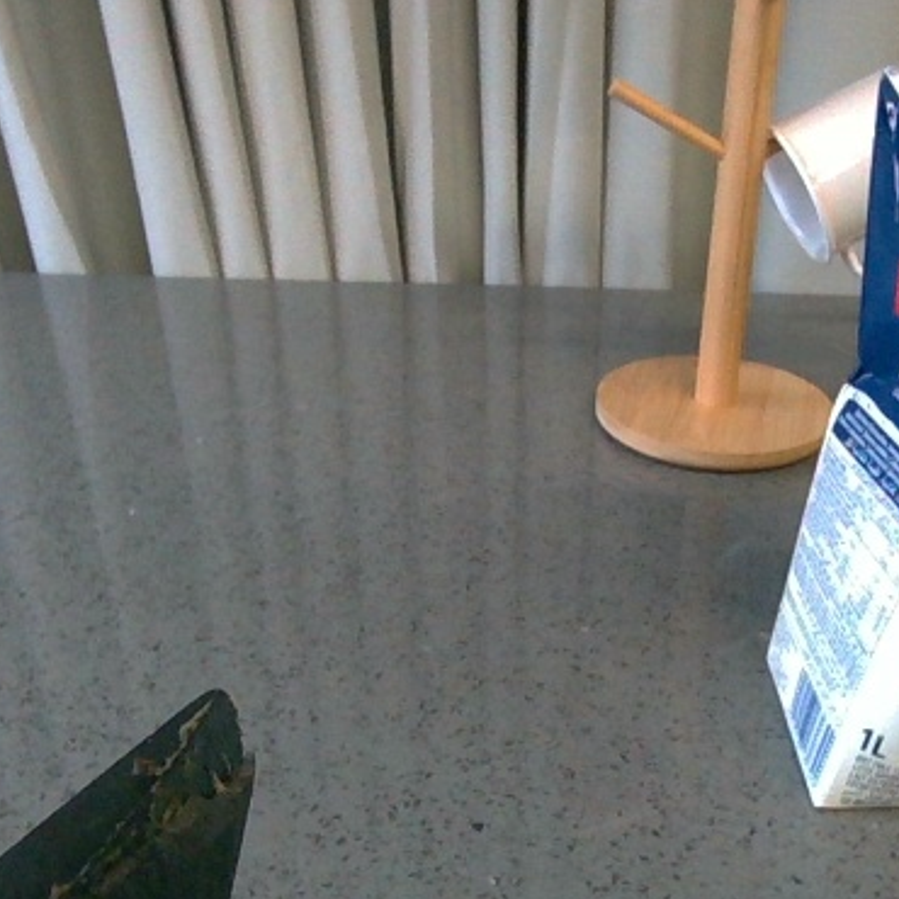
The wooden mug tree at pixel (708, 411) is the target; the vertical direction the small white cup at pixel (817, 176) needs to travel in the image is down.
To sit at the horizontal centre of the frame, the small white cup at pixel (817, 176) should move left.
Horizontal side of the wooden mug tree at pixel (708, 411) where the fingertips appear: left
